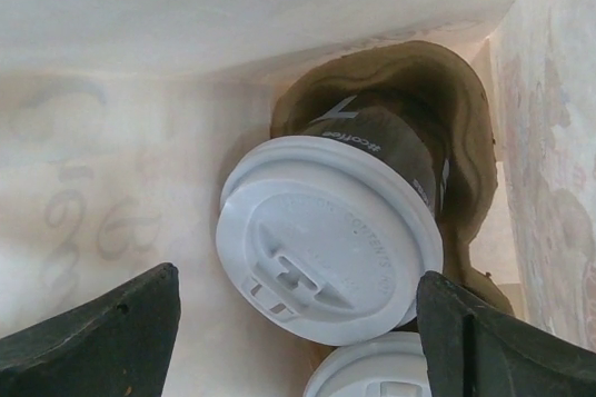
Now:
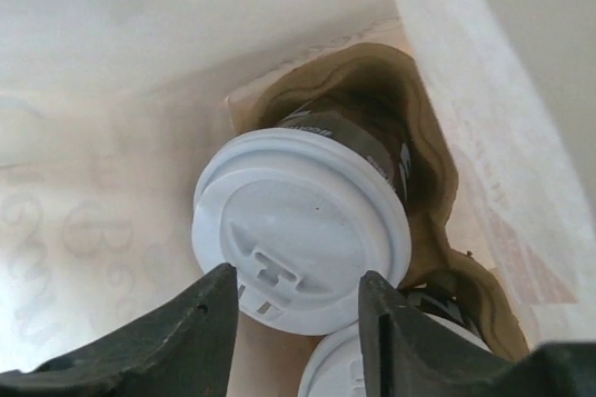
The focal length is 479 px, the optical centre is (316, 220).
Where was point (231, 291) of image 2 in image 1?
on the gripper
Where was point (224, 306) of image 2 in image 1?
on the gripper
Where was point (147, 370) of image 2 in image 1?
on the gripper
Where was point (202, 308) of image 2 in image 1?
on the gripper
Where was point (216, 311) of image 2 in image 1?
on the gripper
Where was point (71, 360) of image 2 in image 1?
on the gripper
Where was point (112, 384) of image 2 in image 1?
on the gripper
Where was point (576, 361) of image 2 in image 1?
on the gripper
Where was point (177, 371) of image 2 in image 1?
on the gripper
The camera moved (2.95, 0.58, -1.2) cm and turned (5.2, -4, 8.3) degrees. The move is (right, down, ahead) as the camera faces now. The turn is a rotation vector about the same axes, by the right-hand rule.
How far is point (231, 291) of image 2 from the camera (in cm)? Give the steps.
Match in image 1: it moves with the camera, so can't triangulate
Depth by eye: about 13.6 cm
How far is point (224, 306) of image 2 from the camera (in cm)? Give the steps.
Match in image 1: it moves with the camera, so can't triangulate
Depth by eye: about 12.7 cm
